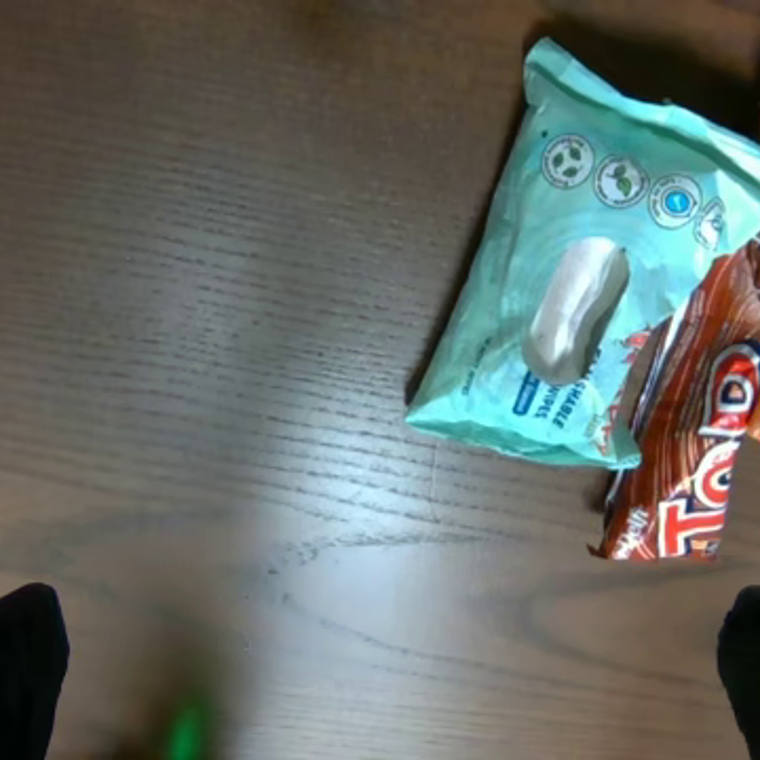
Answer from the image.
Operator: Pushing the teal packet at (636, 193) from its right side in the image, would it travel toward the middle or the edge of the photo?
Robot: the middle
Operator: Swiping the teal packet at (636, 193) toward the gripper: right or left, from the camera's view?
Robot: left
